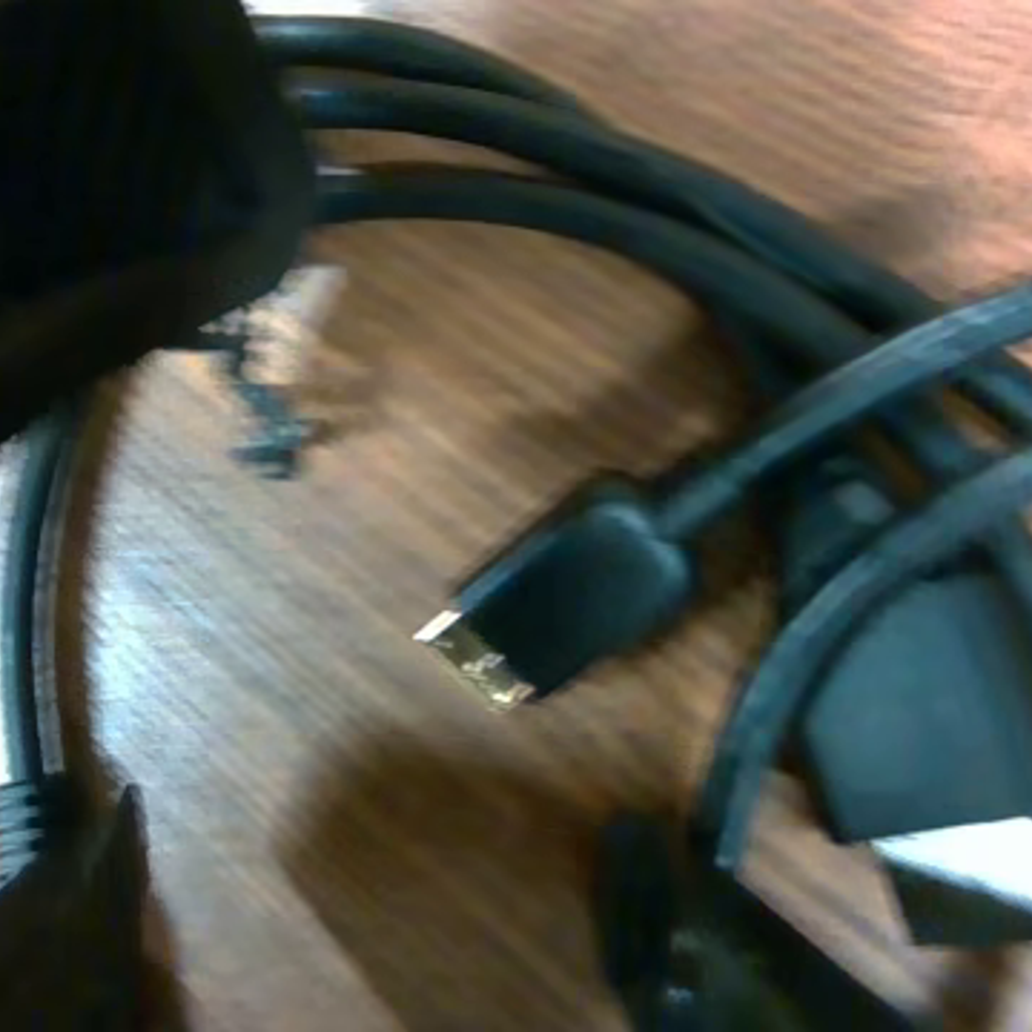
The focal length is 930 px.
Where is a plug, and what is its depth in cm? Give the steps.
Location: (586, 589)
Edge pixels: (514, 545), (606, 655)
Size in pixels = sqrt((606 - 514)^2 + (655 - 545)^2) = 143 px
Physical size: about 1.4 cm
Depth = focal length * physical size / size in pixels = 930 * 1.4 / 143 = 9.1 cm
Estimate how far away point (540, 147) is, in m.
0.098
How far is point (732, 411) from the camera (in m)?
0.099
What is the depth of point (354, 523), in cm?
11.0
